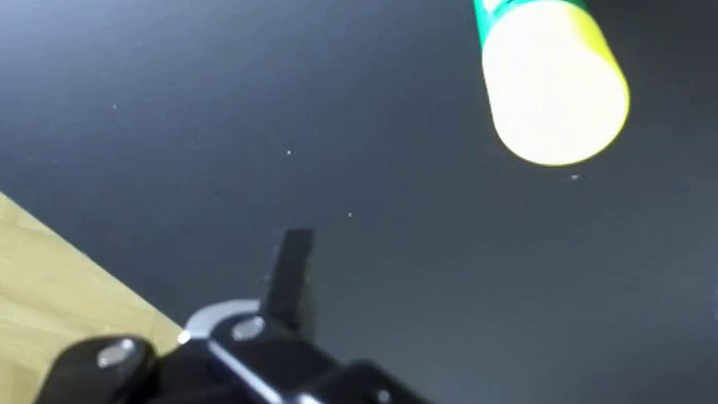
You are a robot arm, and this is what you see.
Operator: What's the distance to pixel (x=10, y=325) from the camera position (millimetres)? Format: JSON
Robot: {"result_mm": 1571}
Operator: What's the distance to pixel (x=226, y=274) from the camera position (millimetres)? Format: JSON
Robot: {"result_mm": 360}
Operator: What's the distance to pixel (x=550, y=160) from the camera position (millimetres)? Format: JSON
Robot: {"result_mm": 176}
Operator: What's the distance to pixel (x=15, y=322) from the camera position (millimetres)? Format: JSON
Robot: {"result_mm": 1567}
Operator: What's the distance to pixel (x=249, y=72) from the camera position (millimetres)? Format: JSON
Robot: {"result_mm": 294}
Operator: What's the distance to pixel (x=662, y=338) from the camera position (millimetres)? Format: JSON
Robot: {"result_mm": 370}
